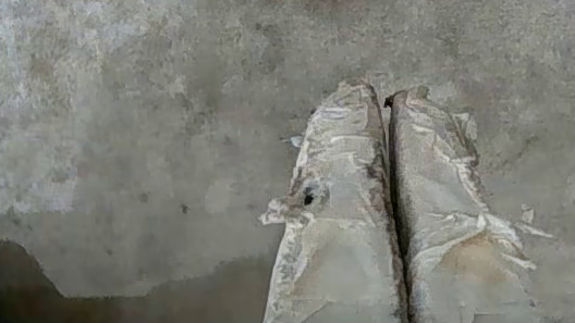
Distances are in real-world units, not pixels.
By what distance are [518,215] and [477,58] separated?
118 mm

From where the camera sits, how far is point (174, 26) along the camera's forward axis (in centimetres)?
51.0

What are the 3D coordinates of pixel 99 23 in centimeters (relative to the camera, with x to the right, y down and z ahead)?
(-13.5, -10.0, 51.7)

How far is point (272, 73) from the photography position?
50.7cm

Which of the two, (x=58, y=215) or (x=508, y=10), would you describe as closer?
(x=508, y=10)

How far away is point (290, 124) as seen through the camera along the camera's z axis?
1.681 feet

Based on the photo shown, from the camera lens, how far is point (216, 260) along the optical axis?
53.7 centimetres

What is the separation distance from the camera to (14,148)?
542 mm

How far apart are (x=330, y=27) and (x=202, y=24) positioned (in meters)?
0.092

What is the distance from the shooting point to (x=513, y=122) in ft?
1.611

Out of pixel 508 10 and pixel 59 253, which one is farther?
pixel 59 253

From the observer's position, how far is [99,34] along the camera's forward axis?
1.700 feet

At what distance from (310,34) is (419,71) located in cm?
8.1

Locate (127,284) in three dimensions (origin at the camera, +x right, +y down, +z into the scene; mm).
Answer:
(-122, 95, 549)

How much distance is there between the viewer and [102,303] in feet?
1.818

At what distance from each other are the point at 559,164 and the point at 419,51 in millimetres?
128

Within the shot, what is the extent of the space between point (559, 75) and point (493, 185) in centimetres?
9.0

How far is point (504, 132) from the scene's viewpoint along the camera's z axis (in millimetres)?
493

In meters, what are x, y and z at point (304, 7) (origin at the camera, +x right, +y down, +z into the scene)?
(0.013, -0.109, 0.496)

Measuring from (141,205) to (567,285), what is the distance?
322mm
